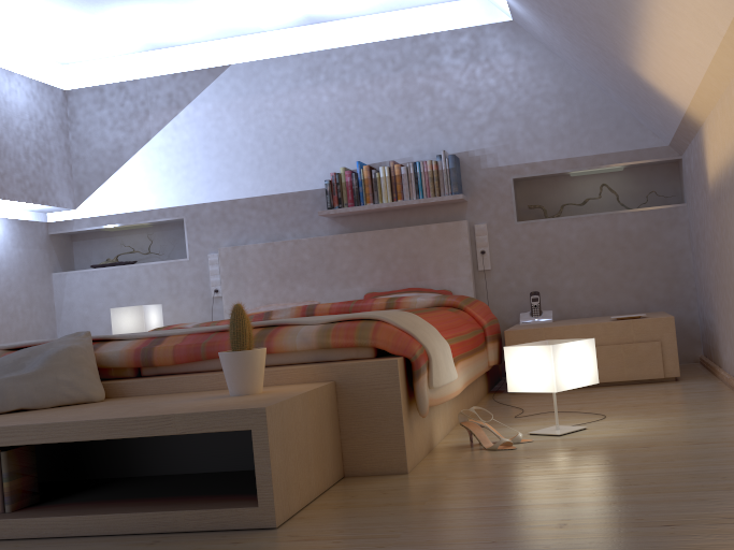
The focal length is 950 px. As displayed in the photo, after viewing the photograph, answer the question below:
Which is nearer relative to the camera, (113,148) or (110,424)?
(110,424)

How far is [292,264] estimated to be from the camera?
20.1ft

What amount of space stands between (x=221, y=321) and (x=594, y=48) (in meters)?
2.43

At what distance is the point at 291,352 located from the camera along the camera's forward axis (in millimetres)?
3191

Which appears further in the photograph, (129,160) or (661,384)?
(129,160)

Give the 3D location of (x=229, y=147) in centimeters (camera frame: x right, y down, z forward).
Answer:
(-91, -85, 635)

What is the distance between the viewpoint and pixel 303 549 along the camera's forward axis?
2.16 meters

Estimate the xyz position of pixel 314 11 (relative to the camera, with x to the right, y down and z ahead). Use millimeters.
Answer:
(-327, -1642, 5941)

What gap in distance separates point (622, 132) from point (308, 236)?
2076 millimetres

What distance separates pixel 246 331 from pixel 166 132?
3930 mm

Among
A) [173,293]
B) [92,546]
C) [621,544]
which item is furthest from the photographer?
[173,293]

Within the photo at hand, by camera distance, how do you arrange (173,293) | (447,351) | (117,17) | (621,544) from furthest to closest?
1. (173,293)
2. (117,17)
3. (447,351)
4. (621,544)

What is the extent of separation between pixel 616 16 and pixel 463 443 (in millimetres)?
1891

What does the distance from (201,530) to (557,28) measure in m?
3.61

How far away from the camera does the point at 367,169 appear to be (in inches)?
233

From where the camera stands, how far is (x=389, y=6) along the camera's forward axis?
5.99 metres

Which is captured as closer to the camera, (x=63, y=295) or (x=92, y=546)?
(x=92, y=546)

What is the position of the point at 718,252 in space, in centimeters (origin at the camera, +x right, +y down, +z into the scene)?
(164, -10, 441)

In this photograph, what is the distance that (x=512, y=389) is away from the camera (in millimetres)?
3498

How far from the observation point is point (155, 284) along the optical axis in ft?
21.2

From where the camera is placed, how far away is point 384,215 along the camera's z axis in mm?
6096

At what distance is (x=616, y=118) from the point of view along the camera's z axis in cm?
575

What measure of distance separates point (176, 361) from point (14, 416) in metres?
0.57
